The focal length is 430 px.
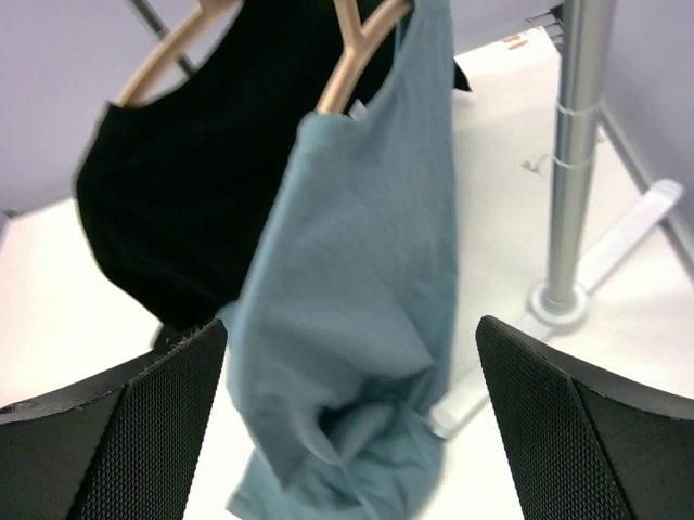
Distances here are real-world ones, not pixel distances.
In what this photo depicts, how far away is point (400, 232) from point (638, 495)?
0.31 m

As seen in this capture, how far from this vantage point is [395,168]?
1.117 feet

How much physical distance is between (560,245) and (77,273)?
0.78 metres

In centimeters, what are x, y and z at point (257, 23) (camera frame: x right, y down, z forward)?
(-9.4, -23.4, 40.5)

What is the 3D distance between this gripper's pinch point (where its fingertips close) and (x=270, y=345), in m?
0.12

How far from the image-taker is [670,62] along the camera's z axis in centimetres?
45.6

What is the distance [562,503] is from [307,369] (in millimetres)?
228

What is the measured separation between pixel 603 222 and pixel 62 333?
0.82 metres

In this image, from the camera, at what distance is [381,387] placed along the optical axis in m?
0.42

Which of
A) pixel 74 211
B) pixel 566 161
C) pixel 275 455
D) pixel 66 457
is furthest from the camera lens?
pixel 74 211

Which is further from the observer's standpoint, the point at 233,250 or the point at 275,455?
the point at 233,250

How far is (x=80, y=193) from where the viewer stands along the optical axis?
39.5cm

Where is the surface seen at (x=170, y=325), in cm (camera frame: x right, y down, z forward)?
(-24.2, 7.7, 55.6)

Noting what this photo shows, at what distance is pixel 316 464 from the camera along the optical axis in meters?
0.43

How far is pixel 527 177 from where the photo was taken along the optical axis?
55.1 cm

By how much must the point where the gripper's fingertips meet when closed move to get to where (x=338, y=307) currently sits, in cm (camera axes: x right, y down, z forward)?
(-1.1, 1.1, 15.5)

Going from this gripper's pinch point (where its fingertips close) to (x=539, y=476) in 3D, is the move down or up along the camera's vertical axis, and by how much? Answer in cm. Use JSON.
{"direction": "down", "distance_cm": 3.2}

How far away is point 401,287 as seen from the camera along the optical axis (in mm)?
403

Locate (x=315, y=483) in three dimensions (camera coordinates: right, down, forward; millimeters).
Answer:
(-43, 227, 443)

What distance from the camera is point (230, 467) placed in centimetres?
50.5

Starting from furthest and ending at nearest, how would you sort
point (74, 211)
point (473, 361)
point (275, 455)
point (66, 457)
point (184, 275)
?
point (74, 211)
point (184, 275)
point (473, 361)
point (275, 455)
point (66, 457)

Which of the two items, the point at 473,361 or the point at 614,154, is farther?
the point at 614,154

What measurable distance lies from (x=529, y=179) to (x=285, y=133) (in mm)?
313

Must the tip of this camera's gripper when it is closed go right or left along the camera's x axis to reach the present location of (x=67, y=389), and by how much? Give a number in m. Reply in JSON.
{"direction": "left", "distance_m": 0.056}

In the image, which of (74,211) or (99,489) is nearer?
(99,489)

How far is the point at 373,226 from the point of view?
1.051 feet

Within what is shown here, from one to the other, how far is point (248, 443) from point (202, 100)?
0.39 metres
